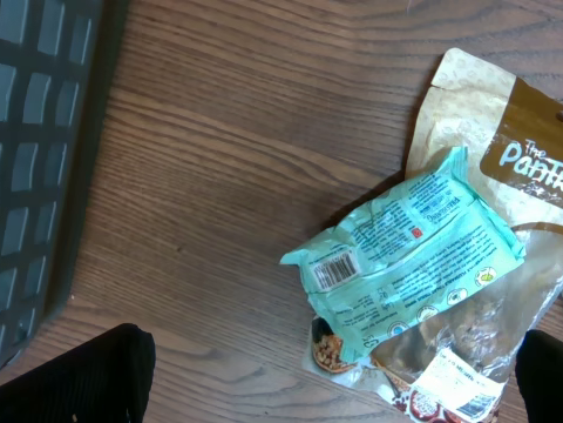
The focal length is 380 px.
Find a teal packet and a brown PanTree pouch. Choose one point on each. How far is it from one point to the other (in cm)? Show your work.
Teal packet: pixel (421, 246), depth ≈ 21.4 cm
Brown PanTree pouch: pixel (562, 176), depth ≈ 20.6 cm
Gap across the image ≈ 8.4 cm
Depth gap = 21.4 - 20.6 = 0.8 cm
Total distance = √(gap across the image² + depth gap²) = √(8.4² + 0.8²) = 8.4 cm
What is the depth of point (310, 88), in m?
0.252
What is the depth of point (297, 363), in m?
0.282
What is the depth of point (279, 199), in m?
0.265
